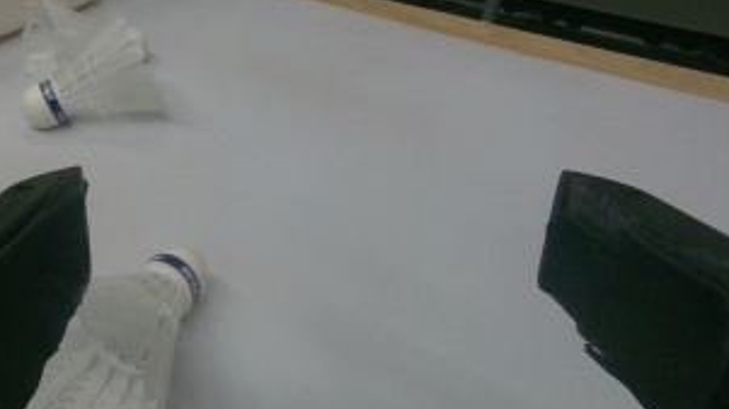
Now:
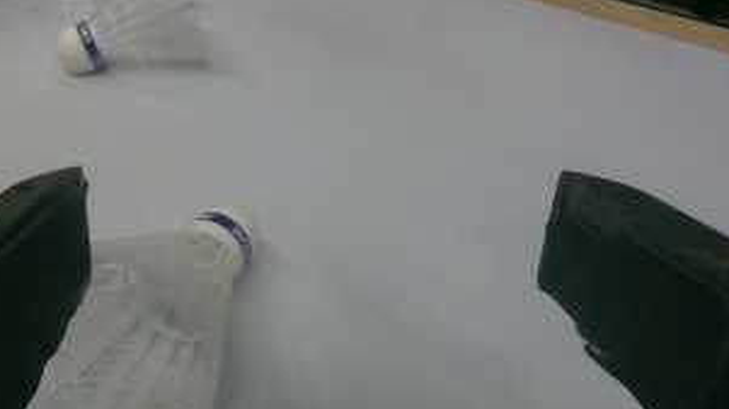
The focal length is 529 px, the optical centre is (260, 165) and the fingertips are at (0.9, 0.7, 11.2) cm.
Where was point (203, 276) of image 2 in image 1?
[155, 314]
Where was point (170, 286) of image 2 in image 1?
[126, 325]
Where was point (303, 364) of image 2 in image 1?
[251, 390]
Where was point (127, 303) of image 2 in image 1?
[85, 342]
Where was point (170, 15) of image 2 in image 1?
[127, 72]
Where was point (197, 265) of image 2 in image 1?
[149, 303]
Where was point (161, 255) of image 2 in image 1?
[111, 294]
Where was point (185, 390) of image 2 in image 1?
out of view
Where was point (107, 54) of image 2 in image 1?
[70, 110]
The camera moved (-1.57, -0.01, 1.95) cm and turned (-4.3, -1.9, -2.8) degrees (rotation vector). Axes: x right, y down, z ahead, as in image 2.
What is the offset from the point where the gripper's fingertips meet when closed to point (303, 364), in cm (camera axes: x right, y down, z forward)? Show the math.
Match in image 1: (251, 390)
Lens distortion: small
Corrected for the turn = (251, 390) rotated by (4.3, 1.9, 2.8) degrees = (259, 344)
Disparity in x = 259 - 303 = -44 px
Pixels from centre = 259 - 260 = -1 px
Depth = (focal length · move right - pixels from centre · move ahead) / disparity = (529 · (-1.57) - (-1) · 1.95) / (-44) = (-830.53 - (-1.95)) / (-44) = -828.58 / (-44) = 18.8 cm
Right of the camera = (x - centre x) · depth / focal length = (303 - 260) · 18.8 / 529 = 1.5 cm
Down from the camera = (y - centre y) · depth / focal length = (364 - 165) · 18.8 / 529 = 7.1 cm
Offset = (right, down, depth) - fingertips = (1.5, 7.1, 18.8) - (0.9, 0.7, 11.2) = (0.6, 6.4, 7.6) cm
Between the fingers? no
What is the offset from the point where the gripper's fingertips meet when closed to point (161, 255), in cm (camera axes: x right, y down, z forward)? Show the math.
Match in image 1: (111, 294)
Lens distortion: small
Corrected for the turn = (111, 294) rotated by (4.3, 1.9, 2.8) degrees = (127, 245)
Disparity in x = 127 - 161 = -34 px
Pixels from centre = 127 - 260 = -133 px
Depth = (focal length · move right - pixels from centre · move ahead) / disparity = (529 · (-1.57) - (-133) · 1.95) / (-34) = (-830.53 - (-259.35)) / (-34) = -571.18 / (-34) = 16.8 cm
Right of the camera = (x - centre x) · depth / focal length = (161 - 260) · 16.8 / 529 = -3.1 cm
Down from the camera = (y - centre y) · depth / focal length = (255 - 165) · 16.8 / 529 = 2.9 cm
Offset = (right, down, depth) - fingertips = (-3.1, 2.9, 16.8) - (0.9, 0.7, 11.2) = (-4.0, 2.2, 5.6) cm
Between the fingers? no
